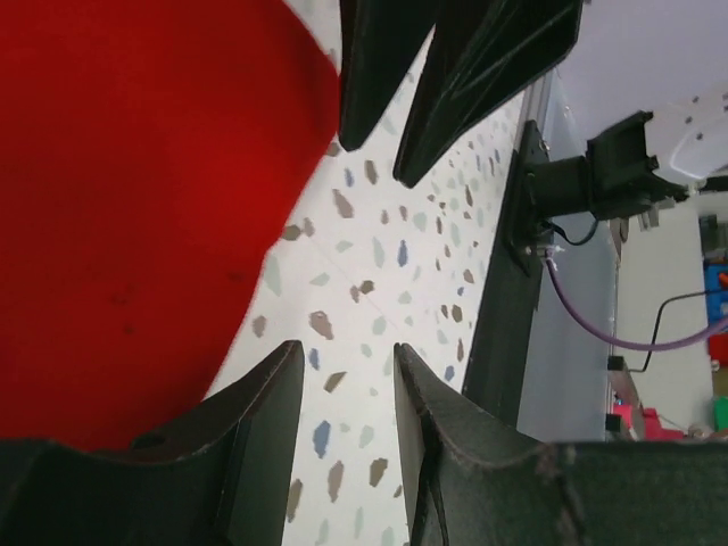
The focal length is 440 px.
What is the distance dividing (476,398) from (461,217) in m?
0.16

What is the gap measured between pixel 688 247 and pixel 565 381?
2708 mm

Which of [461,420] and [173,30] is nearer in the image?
[461,420]

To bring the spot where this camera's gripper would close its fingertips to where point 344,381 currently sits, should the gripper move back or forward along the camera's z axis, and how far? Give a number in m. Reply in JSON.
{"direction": "forward", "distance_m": 0.103}

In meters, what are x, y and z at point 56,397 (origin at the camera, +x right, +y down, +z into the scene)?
(-0.097, 0.037, 0.135)

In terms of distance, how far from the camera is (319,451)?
23.1 centimetres

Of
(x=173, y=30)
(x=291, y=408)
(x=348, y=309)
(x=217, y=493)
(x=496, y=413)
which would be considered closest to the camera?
(x=217, y=493)

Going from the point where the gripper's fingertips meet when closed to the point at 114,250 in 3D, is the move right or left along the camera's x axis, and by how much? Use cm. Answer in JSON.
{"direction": "left", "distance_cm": 8.0}

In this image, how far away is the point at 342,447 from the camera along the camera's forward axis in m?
0.25

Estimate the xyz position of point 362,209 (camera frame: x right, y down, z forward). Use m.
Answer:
(-0.006, -0.042, 0.277)

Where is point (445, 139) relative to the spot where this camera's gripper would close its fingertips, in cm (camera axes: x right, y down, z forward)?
(3.6, -7.5, 1.5)

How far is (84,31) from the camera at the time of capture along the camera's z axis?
147 millimetres

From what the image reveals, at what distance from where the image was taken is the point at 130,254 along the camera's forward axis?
6.11 inches

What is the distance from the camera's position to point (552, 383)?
54.0 cm

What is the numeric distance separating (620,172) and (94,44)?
1.412ft

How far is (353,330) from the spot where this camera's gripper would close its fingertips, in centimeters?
11.3

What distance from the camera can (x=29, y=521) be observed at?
1.28 inches

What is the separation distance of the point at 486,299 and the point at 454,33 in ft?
1.01

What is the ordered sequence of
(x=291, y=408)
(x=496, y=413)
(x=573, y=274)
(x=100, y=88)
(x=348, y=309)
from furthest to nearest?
(x=573, y=274), (x=496, y=413), (x=348, y=309), (x=100, y=88), (x=291, y=408)

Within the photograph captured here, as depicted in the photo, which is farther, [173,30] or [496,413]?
[496,413]

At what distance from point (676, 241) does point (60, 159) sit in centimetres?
327.8

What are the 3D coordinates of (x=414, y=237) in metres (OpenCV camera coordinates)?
(0.032, -0.029, 0.324)

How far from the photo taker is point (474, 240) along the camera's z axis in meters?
0.41

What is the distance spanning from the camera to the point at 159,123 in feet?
0.54

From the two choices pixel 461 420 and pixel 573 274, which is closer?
pixel 461 420

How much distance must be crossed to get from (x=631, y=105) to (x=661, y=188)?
1.228 ft

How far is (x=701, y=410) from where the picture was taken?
82.03 inches
